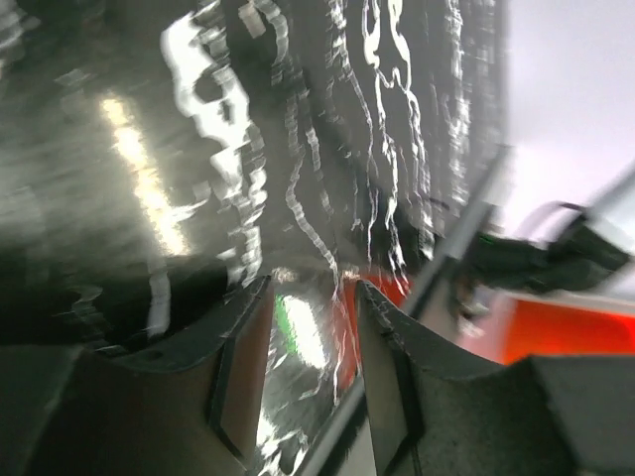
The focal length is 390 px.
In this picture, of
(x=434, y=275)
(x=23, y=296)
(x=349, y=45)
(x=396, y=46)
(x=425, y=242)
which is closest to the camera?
(x=23, y=296)

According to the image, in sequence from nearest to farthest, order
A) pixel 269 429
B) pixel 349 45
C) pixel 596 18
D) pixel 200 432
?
pixel 200 432, pixel 269 429, pixel 349 45, pixel 596 18

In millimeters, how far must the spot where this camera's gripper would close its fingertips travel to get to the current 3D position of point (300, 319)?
42

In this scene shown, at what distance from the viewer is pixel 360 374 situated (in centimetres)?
24.8

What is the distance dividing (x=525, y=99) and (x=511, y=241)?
0.32 meters

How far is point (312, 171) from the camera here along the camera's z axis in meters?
0.18

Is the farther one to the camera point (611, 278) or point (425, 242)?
point (611, 278)

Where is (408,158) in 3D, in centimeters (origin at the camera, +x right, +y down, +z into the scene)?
(6.4, -6.0, 27.9)

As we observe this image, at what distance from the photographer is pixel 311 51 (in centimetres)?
17.4

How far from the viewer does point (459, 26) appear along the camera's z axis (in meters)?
0.35

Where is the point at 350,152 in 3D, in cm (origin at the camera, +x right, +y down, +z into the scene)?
(1.7, -4.9, 21.1)

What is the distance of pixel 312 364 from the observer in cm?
19.8

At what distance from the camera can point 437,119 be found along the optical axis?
0.33m

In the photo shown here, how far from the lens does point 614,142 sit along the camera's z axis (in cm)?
59.8

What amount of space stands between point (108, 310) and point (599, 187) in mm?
763

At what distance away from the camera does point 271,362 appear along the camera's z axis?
17.1 centimetres

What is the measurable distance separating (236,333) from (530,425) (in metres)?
0.07

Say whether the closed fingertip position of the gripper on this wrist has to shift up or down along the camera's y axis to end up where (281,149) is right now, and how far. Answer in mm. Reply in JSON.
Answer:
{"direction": "up", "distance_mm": 58}

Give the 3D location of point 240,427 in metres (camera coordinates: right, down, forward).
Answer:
(-0.020, 0.048, 0.098)

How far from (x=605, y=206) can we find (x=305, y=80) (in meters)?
0.34

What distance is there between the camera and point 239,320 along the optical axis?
10.2 centimetres

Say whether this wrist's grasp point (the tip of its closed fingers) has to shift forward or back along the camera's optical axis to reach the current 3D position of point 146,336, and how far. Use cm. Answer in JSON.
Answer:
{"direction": "back", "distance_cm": 3.0}

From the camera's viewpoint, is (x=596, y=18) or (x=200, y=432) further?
(x=596, y=18)

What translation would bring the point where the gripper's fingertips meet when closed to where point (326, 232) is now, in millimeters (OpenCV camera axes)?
(6, -24, 49)

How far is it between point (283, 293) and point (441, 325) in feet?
0.82

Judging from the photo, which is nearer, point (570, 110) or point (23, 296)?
point (23, 296)

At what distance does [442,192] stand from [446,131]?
0.182ft
